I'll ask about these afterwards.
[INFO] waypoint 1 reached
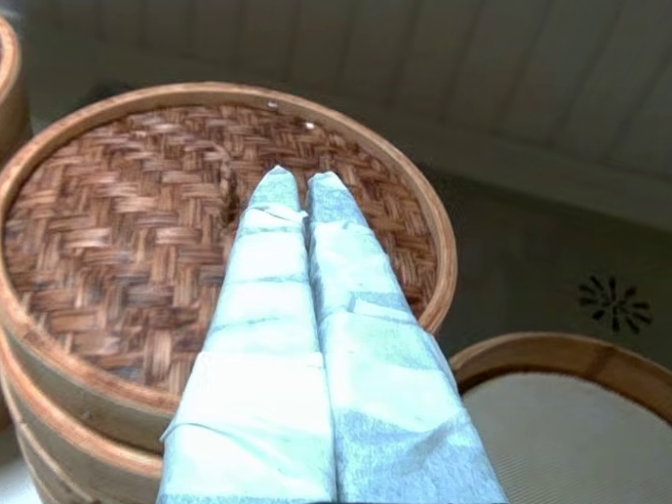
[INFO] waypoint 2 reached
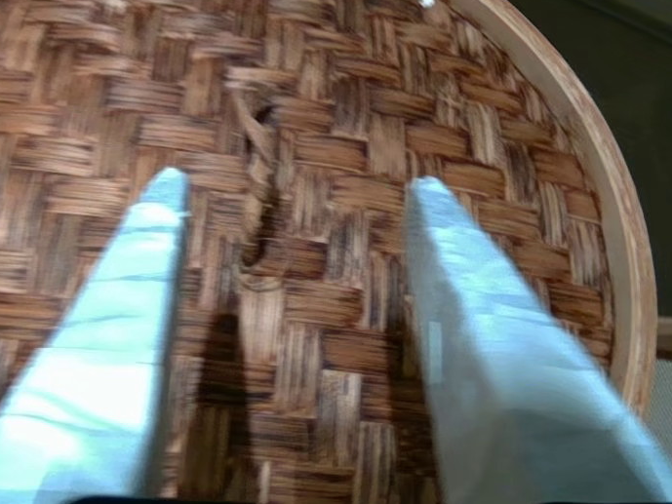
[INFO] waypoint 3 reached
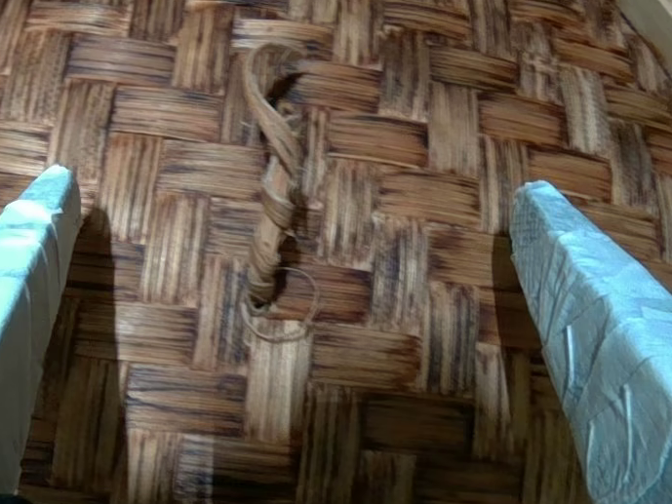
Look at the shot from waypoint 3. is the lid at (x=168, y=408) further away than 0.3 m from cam nope
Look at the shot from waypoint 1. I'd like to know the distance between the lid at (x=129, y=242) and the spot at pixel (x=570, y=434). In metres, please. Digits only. 0.371
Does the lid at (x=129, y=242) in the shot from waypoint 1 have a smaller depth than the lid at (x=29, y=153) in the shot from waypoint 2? nope
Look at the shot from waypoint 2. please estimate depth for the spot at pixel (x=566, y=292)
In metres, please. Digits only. 0.222
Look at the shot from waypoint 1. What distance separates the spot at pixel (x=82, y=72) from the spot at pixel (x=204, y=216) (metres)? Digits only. 0.598
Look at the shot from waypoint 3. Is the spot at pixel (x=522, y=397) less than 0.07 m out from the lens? nope
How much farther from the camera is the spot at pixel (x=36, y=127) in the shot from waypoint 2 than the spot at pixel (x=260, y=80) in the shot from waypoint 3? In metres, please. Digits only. 0.044
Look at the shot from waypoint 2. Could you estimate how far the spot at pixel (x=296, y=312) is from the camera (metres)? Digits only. 0.190
